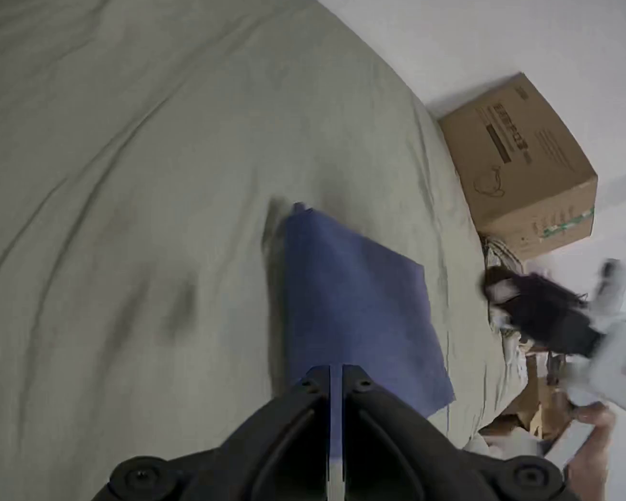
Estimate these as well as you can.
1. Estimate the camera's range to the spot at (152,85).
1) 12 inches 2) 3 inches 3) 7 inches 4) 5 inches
3
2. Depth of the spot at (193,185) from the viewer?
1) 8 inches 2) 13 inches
1
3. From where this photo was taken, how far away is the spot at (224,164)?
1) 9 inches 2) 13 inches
1
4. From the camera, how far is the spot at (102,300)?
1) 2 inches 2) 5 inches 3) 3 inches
2
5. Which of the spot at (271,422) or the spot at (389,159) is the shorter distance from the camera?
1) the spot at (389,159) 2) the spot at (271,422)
2
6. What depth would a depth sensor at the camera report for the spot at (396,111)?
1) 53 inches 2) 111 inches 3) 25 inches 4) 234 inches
3
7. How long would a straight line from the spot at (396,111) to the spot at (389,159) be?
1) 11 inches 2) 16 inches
1
